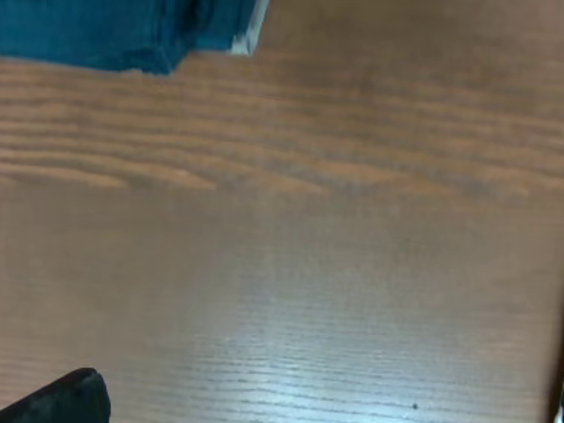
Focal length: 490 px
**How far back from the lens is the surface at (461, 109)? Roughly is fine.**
312 millimeters

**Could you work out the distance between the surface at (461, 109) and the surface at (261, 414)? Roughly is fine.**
243 millimeters

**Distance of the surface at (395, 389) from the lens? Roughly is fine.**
314 millimeters

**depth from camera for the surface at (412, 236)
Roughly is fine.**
314 millimeters

